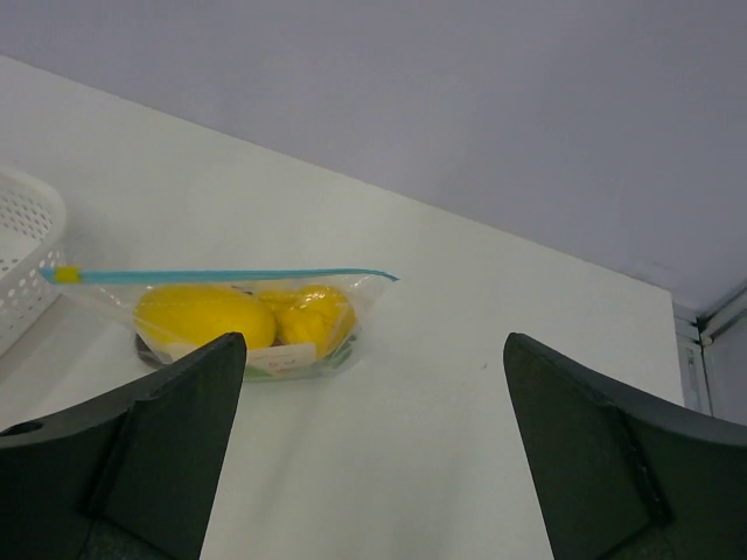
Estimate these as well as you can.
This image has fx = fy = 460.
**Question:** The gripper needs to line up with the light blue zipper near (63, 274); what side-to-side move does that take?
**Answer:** Left 19.4 cm.

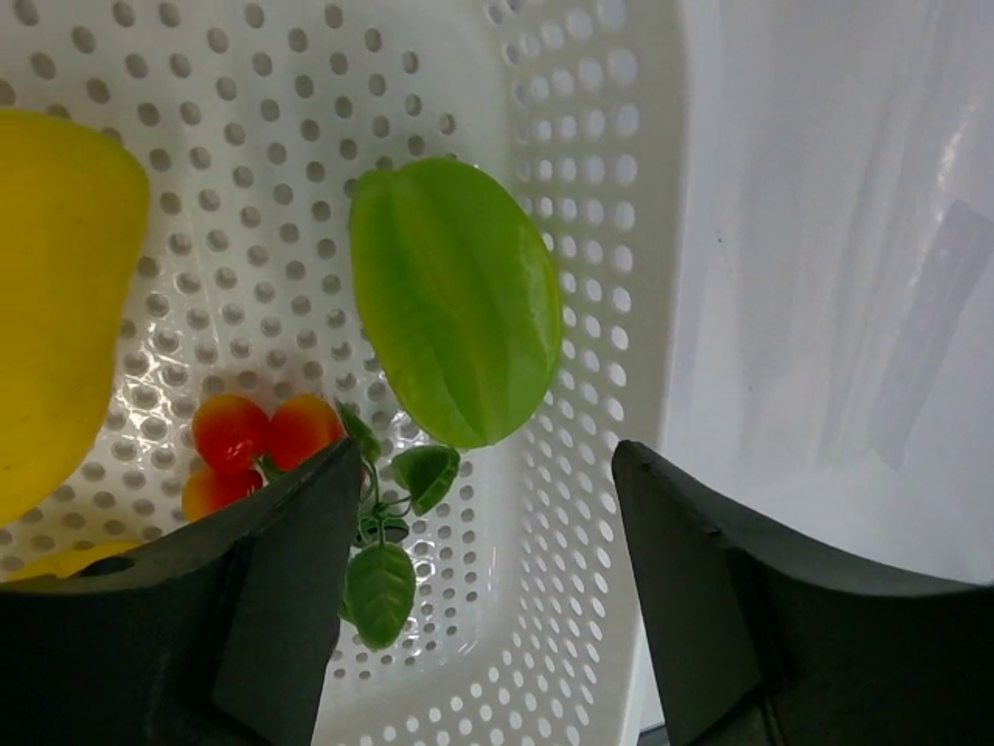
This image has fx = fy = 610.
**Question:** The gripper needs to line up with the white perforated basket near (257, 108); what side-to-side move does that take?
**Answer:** Left 6.8 cm.

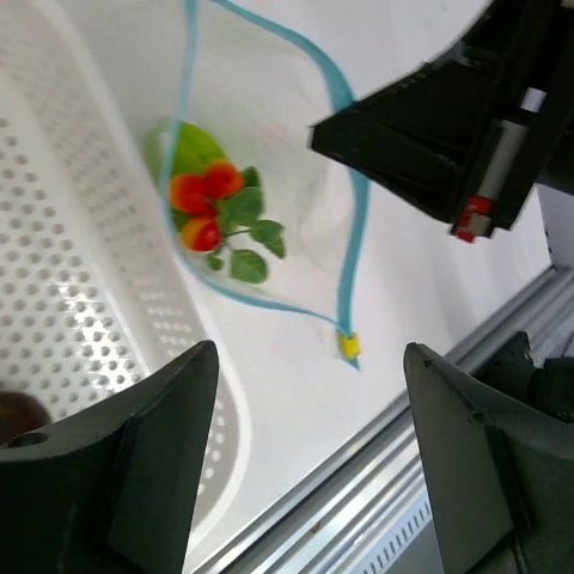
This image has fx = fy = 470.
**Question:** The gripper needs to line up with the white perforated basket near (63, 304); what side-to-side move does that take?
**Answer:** Left 17.2 cm.

